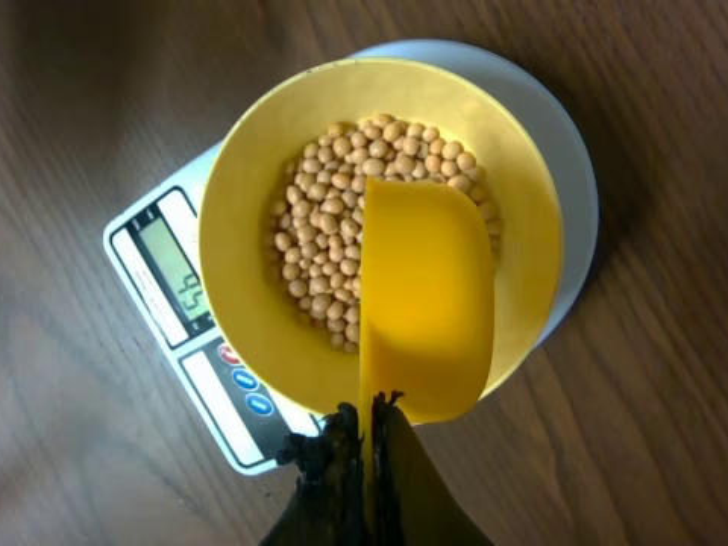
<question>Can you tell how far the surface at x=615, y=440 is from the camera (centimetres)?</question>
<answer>23.6 centimetres</answer>
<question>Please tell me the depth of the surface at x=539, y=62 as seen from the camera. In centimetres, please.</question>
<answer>21.5 centimetres</answer>
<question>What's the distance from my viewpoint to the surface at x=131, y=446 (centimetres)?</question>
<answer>28.5 centimetres</answer>
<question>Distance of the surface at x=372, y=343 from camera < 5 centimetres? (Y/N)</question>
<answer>N</answer>
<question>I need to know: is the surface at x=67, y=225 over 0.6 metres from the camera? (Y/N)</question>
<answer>N</answer>
